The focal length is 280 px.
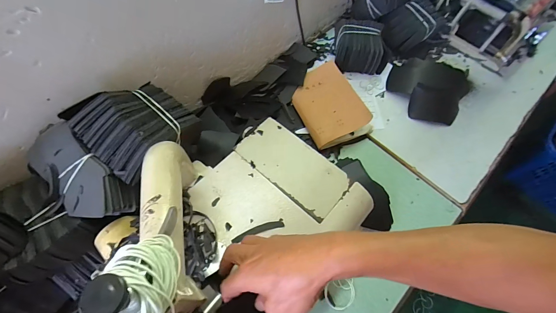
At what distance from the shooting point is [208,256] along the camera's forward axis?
0.37 metres

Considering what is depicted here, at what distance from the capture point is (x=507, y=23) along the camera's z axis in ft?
2.39

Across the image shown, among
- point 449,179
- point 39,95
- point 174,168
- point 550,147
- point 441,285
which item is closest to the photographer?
point 441,285

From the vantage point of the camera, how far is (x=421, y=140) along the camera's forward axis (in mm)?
647

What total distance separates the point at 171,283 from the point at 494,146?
740 mm

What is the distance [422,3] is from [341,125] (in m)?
0.47

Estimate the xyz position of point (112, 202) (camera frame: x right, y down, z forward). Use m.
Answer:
(-0.219, 0.061, 0.371)

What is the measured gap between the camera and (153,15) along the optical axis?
429 millimetres

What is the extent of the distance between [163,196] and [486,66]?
3.063 ft

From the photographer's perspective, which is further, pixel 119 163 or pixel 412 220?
pixel 412 220

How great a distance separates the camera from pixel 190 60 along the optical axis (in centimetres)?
53.0

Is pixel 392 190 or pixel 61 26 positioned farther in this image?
pixel 392 190

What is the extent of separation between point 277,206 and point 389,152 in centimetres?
33.8

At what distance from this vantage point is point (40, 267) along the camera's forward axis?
1.187 ft

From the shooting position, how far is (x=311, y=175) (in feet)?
1.42

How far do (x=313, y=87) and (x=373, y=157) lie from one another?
21.4 centimetres

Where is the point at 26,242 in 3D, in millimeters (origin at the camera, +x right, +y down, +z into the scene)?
(-329, 112, 365)

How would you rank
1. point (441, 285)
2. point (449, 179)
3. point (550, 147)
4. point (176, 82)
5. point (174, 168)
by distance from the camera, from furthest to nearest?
point (550, 147)
point (449, 179)
point (176, 82)
point (174, 168)
point (441, 285)

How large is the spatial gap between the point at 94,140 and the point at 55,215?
11.9cm

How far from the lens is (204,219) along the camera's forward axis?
0.40 metres

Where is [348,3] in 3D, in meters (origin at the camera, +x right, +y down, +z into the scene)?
(0.210, -0.455, 0.834)

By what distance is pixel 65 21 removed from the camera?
1.123 feet
